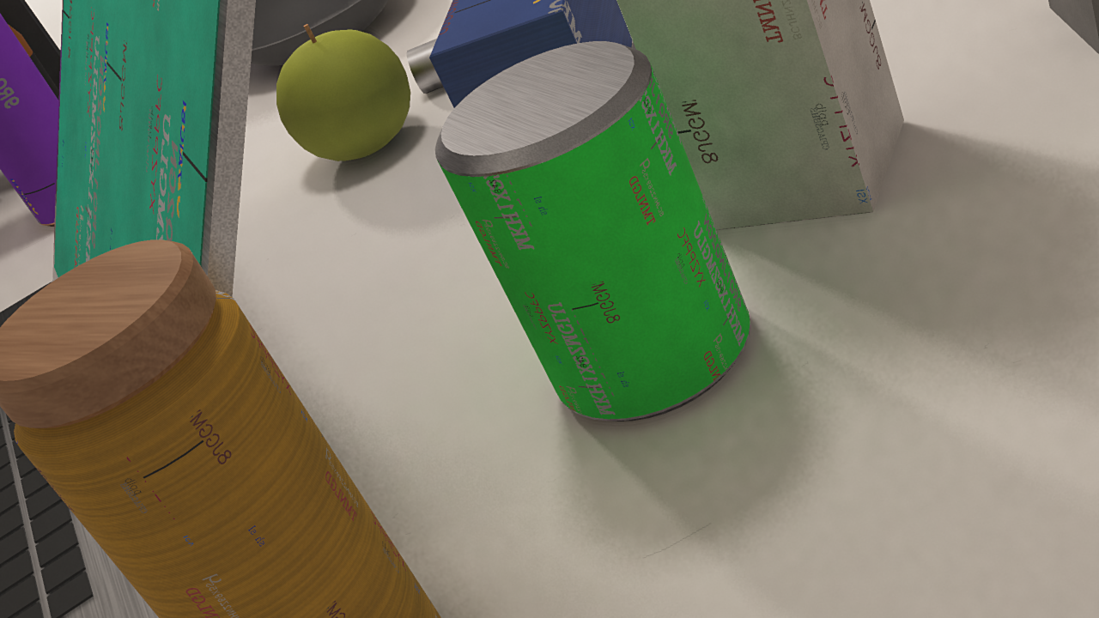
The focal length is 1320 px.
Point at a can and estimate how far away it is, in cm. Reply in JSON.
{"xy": [597, 230], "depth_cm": 40.0}
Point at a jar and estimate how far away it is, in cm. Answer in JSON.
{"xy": [191, 448], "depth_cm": 31.1}
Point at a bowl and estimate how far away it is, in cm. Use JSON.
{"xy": [298, 14], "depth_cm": 96.9}
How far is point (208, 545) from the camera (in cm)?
32.2
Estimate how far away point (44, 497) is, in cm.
53.8
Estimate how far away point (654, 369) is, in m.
0.429
